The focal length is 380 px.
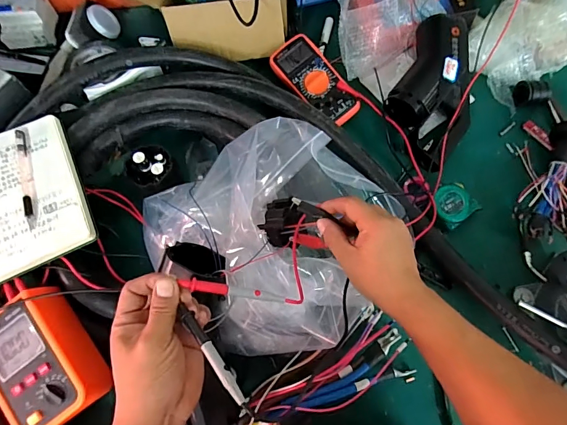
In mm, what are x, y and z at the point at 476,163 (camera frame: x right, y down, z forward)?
(328, -83, 637)

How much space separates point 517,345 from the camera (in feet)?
1.737

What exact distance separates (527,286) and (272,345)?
0.382 m

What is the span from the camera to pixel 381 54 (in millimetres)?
683

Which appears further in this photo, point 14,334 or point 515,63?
point 515,63

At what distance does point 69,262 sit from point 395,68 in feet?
2.020

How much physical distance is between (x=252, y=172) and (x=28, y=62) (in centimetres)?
53.8

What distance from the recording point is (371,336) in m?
0.494

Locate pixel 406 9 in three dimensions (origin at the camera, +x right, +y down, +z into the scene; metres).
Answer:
(0.210, -0.345, 0.644)

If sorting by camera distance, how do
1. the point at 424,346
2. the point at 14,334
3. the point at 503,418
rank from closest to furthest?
the point at 503,418, the point at 424,346, the point at 14,334

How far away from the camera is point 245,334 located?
0.486m

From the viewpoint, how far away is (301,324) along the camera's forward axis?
455 mm

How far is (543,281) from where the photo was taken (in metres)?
0.544

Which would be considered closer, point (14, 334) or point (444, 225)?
point (14, 334)

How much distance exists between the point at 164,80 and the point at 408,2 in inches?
16.86

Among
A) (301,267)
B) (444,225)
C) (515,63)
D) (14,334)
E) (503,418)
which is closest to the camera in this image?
(503,418)

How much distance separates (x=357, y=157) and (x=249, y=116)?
0.592 ft

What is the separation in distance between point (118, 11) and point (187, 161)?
1.225ft

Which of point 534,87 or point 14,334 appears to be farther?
point 534,87

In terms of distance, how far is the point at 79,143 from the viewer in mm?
599

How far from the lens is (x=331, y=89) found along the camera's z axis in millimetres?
649

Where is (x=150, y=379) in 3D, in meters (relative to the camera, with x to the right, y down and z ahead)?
(-0.104, 0.131, 0.309)

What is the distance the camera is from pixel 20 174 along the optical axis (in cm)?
55.2
